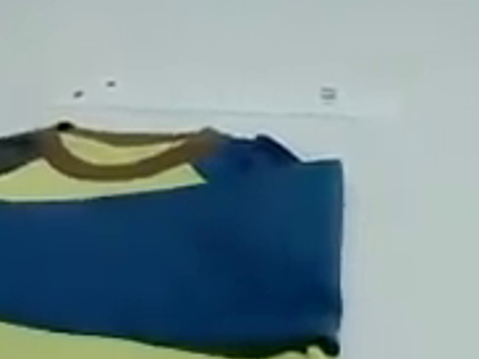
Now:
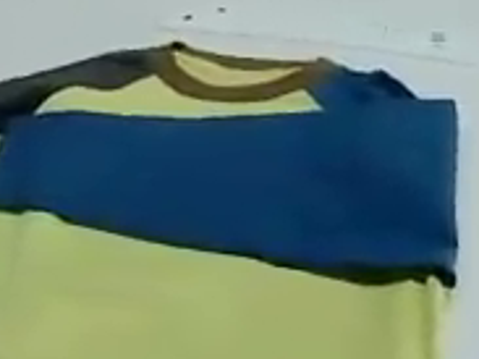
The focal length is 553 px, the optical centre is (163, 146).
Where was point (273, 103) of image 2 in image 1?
[157, 179]
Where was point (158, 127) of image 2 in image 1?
[43, 210]
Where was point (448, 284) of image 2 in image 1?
[332, 352]
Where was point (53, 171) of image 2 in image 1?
out of view
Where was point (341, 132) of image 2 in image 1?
[224, 203]
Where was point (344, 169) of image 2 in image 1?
[224, 242]
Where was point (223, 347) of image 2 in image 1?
out of view
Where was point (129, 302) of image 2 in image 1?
out of view
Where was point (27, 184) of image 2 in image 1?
out of view
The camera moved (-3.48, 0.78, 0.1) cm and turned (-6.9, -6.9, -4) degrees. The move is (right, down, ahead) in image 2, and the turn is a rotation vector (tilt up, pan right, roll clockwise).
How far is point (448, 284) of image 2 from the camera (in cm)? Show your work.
Match in image 1: (332, 352)
Lens distortion: too large to triangulate
Estimated depth ≈ 23.2 cm
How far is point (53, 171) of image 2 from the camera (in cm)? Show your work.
Match in image 1: out of view, so can't triangulate
Estimated depth ≈ 34.9 cm
